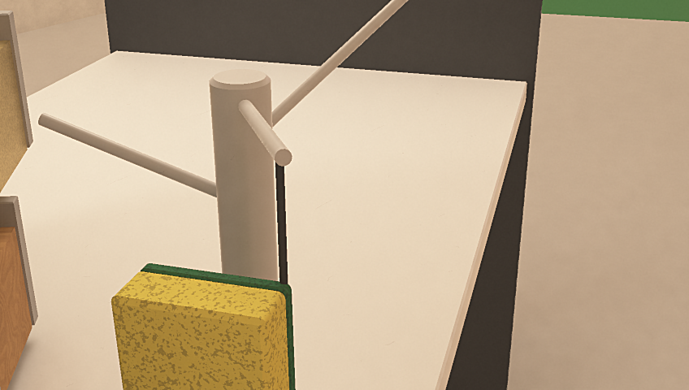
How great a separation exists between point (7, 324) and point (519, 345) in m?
1.321

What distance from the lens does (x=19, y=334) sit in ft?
2.030

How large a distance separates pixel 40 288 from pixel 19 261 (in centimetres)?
11.2

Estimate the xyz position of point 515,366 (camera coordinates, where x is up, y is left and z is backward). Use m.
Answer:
(-0.330, -0.330, -1.698)

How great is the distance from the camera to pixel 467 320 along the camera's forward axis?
56.69 inches

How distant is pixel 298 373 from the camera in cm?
62.1

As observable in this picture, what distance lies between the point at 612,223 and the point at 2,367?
1922 mm

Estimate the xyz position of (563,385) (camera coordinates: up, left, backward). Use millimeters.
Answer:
(-355, -408, -1641)

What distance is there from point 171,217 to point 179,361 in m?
0.542

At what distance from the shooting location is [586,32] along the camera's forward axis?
410.7cm

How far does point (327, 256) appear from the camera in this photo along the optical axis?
0.780m

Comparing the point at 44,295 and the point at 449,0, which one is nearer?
the point at 44,295

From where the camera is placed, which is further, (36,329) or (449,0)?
(449,0)

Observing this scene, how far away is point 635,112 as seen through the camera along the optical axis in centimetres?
305.9

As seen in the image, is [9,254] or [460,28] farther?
[460,28]

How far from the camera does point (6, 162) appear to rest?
0.603 meters

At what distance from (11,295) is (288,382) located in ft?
1.099

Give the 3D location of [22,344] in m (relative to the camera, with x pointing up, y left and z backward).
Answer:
(-0.106, 0.228, -0.624)

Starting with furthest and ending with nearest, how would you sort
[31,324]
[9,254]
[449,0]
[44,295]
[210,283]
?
[449,0], [44,295], [31,324], [9,254], [210,283]

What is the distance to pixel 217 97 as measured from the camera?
15.31 inches

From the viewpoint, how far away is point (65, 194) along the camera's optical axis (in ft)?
2.959

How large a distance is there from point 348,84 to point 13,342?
73.3 cm

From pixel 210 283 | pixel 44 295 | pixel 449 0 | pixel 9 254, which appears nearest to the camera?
pixel 210 283
